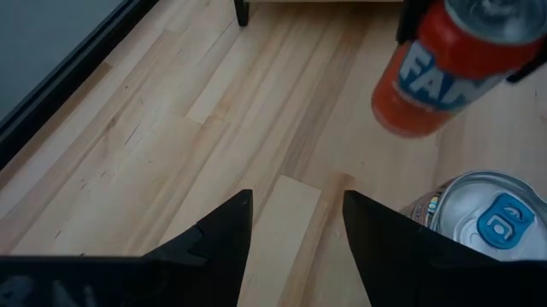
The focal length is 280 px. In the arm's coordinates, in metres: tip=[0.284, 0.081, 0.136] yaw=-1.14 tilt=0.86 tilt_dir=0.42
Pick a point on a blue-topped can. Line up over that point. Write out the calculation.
Blue-topped can: at (489, 216)
Where the gripper would land: (287, 260)
Error right in the picture: about 0.078 m
Error up in the picture: about -0.004 m
Picture right, in the arm's axes = (cos(yaw), sin(yaw)) = (cos(-1.14), sin(-1.14)) = (0.418, -0.909)
Picture up, in the arm's axes = (-sin(yaw), cos(yaw)) = (0.909, 0.418)
Move = error right * picture right + error up * picture up = 0.078 * (0.418, -0.909) + (-0.004) * (0.909, 0.418) = (0.029, -0.073) m
New position = tip + move = (0.284, 0.081) + (0.029, -0.073) = (0.313, 0.008) m
Distance to move = sqrt(0.029^2 + (-0.073)^2) = 0.079 m
Lined up before moving (within 0.02 m)? 0.079 >= 0.02, so no
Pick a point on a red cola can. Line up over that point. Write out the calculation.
Red cola can: at (481, 35)
Where the gripper would land: (287, 260)
Error right in the picture: about 0.092 m
Error up in the picture: about 0.080 m
Picture right, in the arm's axes = (cos(yaw), sin(yaw)) = (cos(-1.14), sin(-1.14)) = (0.418, -0.909)
Picture up, in the arm's axes = (-sin(yaw), cos(yaw)) = (0.909, 0.418)
Move = error right * picture right + error up * picture up = 0.092 * (0.418, -0.909) + 0.080 * (0.909, 0.418) = (0.111, -0.050) m
New position = tip + move = (0.284, 0.081) + (0.111, -0.050) = (0.395, 0.031) m
Distance to move = sqrt(0.111^2 + (-0.050)^2) = 0.122 m
Lined up before moving (within 0.02 m)? 0.122 >= 0.02, so no
